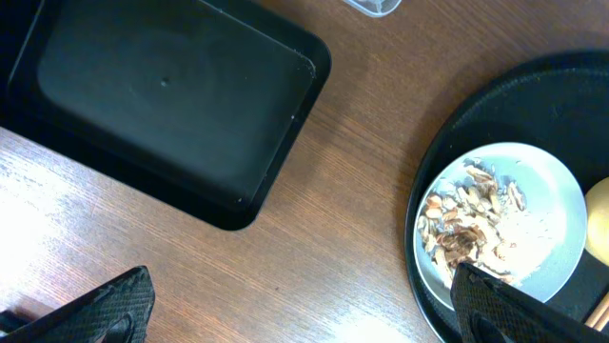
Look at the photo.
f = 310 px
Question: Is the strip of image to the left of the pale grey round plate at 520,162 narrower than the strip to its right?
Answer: No

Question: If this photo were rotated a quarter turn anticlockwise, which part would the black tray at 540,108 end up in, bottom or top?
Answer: Top

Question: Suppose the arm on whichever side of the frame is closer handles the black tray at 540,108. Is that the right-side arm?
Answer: Yes

